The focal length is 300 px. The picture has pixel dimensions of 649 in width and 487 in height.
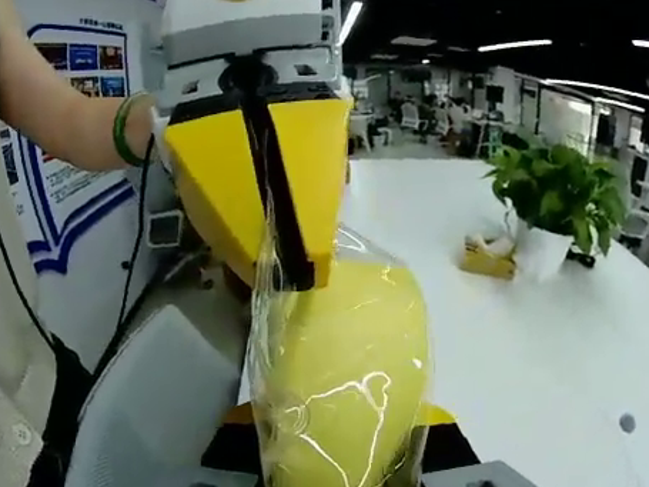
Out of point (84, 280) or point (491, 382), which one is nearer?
point (491, 382)

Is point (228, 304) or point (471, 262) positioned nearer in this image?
point (471, 262)

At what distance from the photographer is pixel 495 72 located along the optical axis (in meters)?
4.51

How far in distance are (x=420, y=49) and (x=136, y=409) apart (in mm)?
6663

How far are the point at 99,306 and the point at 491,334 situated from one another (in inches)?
75.96

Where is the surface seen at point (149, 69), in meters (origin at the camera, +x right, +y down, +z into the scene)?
(-1.413, -1.411, 1.813)

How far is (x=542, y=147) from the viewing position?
505mm

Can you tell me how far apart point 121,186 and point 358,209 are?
163.9 centimetres

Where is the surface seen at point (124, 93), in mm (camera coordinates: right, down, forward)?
(-1437, -1094, 1612)

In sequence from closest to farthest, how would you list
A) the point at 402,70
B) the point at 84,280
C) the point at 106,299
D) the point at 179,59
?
the point at 179,59 < the point at 84,280 < the point at 106,299 < the point at 402,70

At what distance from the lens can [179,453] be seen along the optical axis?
27.9 cm

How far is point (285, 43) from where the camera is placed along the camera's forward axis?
0.408 ft

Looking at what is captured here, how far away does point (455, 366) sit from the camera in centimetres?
41.4

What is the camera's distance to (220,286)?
6.593 feet

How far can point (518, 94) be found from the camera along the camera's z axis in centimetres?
442.7

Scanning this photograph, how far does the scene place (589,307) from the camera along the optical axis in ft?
1.53

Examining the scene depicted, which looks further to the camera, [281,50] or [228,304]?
[228,304]

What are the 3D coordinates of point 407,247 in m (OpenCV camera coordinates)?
(0.214, 0.010, 0.760)

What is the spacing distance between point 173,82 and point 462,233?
2.783 ft

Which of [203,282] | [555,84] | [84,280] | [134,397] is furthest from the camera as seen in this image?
[555,84]

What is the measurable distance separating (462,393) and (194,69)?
1.541 ft

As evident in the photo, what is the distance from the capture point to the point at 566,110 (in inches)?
152.55

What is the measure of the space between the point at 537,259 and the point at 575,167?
0.768 feet
